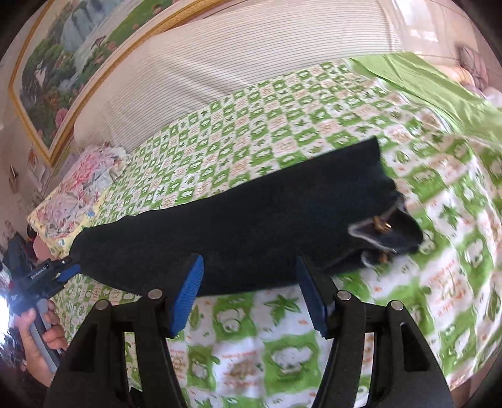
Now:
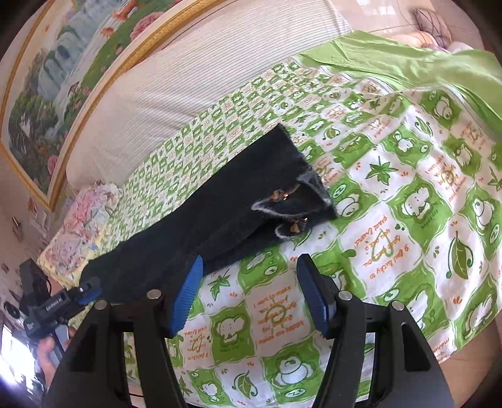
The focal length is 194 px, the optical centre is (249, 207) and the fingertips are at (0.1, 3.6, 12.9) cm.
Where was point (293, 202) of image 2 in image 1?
[391, 232]
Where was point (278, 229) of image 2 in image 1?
[364, 256]
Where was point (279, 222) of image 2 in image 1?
[368, 250]
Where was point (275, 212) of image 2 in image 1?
[378, 243]
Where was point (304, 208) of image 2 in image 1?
[403, 242]
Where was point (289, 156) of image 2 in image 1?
[379, 176]
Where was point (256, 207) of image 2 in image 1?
[355, 232]
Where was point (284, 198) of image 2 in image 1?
[386, 228]
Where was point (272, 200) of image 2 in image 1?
[375, 228]
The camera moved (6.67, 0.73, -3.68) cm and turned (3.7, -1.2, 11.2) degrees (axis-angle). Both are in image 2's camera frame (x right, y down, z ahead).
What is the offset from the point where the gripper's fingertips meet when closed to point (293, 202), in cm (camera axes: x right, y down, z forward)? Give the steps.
Same point in image 1: (391, 232)
Lens distortion: too large to triangulate
Depth by eye ≈ 13.5 cm
Right of the camera = (x − centre x) × depth ÷ focal length = (293 − 249) × 13.5 ÷ 194 = 3.1 cm
Down from the camera = (y − centre y) × depth ÷ focal length = (202 − 207) × 13.5 ÷ 194 = -0.3 cm
From the fingertips = (right, down, depth) − fingertips = (3.1, -0.3, 13.5) − (0.1, 3.6, 12.9) = (3.0, -3.9, 0.6) cm
Between the fingers? no
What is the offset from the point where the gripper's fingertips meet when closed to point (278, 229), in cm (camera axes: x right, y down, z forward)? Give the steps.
Same point in image 1: (364, 256)
Lens distortion: too large to triangulate
Depth by eye ≈ 14.6 cm
Right of the camera = (x − centre x) × depth ÷ focal length = (278 − 249) × 14.6 ÷ 194 = 2.2 cm
Down from the camera = (y − centre y) × depth ÷ focal length = (229 − 207) × 14.6 ÷ 194 = 1.7 cm
From the fingertips = (right, down, depth) − fingertips = (2.2, 1.7, 14.6) − (0.1, 3.6, 12.9) = (2.1, -1.9, 1.7) cm
Between the fingers? no
